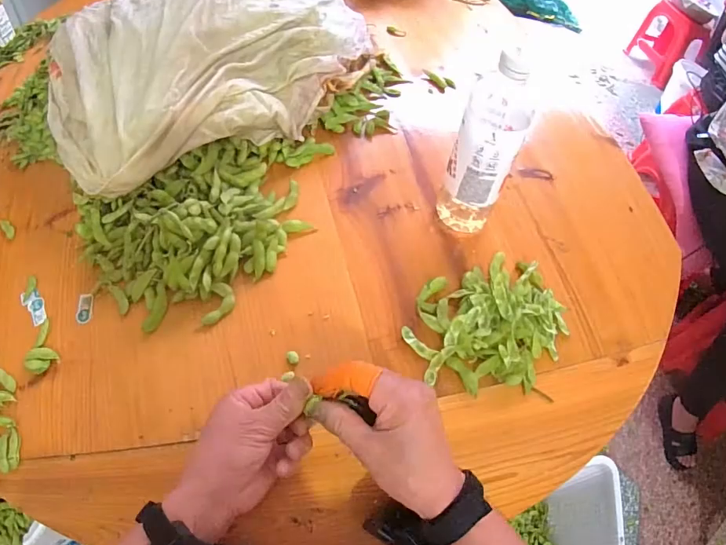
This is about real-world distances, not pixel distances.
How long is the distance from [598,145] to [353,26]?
389 mm

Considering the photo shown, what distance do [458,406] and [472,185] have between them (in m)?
0.21

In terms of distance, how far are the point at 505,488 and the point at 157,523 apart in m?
0.30

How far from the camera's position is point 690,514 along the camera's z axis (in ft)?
3.62

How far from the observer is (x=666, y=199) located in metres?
1.12

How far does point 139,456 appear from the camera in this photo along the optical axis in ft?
1.21

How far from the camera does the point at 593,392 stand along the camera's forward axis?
1.477ft

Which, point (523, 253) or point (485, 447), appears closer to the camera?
point (485, 447)

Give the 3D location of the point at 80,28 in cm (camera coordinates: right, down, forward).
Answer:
(-34.8, -33.0, 48.9)

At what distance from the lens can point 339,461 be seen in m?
0.39

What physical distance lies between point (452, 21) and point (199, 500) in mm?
848

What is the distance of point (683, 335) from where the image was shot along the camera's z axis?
1170 mm

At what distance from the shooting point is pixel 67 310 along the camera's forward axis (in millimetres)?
427

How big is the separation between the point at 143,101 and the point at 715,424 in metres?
1.59

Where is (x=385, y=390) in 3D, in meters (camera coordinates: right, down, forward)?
(0.016, 0.079, 0.319)

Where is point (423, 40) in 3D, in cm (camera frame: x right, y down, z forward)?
(11.0, -38.9, 74.2)

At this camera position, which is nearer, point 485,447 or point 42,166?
point 485,447

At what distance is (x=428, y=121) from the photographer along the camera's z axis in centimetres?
62.8

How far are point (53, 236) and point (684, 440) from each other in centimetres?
158.5

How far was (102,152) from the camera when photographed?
0.44m
